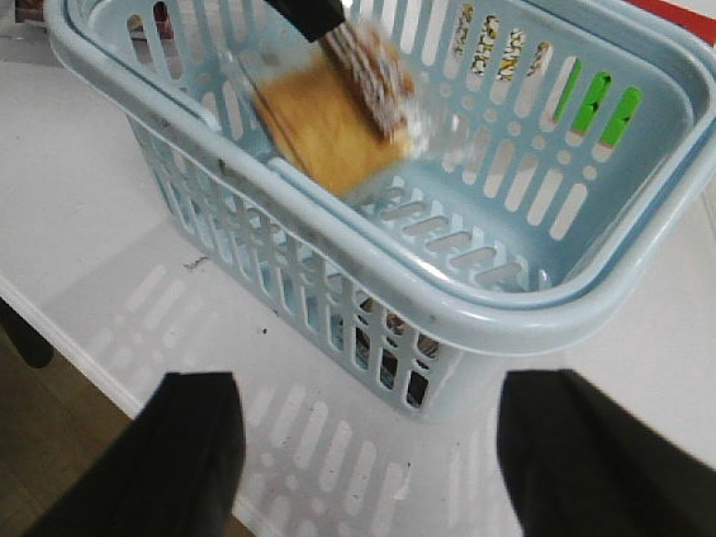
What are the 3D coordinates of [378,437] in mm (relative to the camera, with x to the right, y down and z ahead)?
(12, 104, 387)

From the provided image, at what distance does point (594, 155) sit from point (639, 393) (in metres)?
0.159

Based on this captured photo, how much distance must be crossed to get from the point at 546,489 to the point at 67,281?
16.33 inches

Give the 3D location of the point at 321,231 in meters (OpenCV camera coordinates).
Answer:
(-0.014, -0.014, 0.239)

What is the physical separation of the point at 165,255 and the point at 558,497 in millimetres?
406

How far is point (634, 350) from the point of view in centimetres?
43.4

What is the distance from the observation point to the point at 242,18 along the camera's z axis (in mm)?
428

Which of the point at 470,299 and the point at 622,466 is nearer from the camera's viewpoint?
the point at 622,466

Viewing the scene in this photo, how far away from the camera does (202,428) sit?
93 mm

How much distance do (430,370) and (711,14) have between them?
1.954ft

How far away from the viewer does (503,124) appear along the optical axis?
41.6 cm

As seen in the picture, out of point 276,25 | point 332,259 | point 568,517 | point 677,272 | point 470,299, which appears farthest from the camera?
point 677,272

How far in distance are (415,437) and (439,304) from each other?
0.624ft

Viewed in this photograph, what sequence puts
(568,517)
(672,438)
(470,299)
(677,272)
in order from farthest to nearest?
(677,272) → (672,438) → (470,299) → (568,517)

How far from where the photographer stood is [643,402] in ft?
1.353

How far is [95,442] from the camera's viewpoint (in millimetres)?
1188

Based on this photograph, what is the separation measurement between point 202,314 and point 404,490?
0.574ft

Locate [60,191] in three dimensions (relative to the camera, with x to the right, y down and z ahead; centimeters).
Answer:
(-22.7, -5.8, 47.6)

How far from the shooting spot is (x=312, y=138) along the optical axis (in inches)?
12.77

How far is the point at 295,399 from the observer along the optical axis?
397 millimetres

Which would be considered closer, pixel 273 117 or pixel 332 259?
pixel 332 259

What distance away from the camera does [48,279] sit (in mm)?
433

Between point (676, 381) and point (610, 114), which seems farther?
point (676, 381)
